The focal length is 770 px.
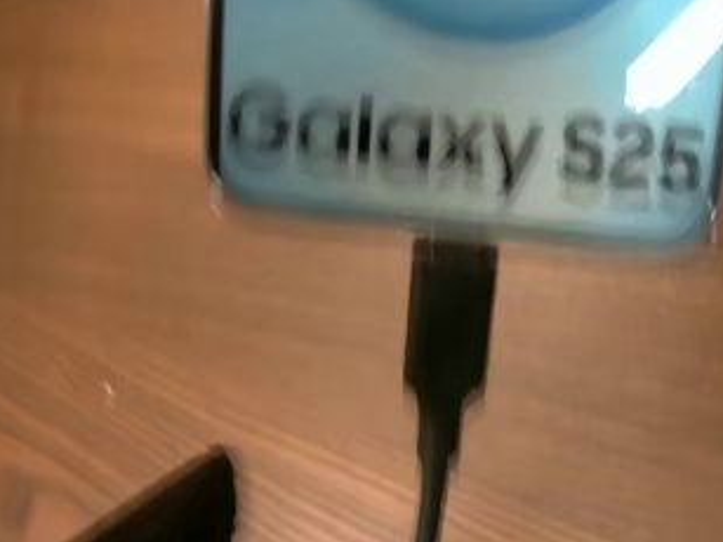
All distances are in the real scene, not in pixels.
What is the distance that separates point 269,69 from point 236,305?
34.1 centimetres

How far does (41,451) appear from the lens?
0.56 meters

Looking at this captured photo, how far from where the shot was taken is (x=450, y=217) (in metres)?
0.10

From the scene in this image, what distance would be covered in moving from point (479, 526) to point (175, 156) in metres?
0.28

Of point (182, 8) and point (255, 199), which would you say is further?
point (182, 8)

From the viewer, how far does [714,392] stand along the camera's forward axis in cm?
26.9

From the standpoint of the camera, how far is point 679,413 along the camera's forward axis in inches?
10.95

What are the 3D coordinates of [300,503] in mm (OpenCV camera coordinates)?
(-28, 116, 405)

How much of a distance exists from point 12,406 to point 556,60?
0.57 m

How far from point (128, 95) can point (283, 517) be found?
28.1 centimetres

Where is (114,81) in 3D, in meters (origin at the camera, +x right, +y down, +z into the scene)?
(-0.158, -0.125, 0.525)

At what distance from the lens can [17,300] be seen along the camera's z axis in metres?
0.59

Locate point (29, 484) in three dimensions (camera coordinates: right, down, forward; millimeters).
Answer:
(-216, 140, 567)

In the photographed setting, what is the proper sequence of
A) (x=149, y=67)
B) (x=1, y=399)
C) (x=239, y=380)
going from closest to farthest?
1. (x=239, y=380)
2. (x=149, y=67)
3. (x=1, y=399)

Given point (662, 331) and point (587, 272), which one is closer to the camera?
point (662, 331)

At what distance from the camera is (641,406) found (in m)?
0.29

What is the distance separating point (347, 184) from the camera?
107 mm

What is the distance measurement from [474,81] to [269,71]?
0.03m

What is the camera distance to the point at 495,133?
10.0 centimetres

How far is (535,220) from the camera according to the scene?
10.2 cm

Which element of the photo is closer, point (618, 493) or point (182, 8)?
point (618, 493)

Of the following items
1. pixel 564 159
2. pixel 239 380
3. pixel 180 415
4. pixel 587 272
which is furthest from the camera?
pixel 180 415

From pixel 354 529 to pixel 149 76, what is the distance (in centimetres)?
30.2
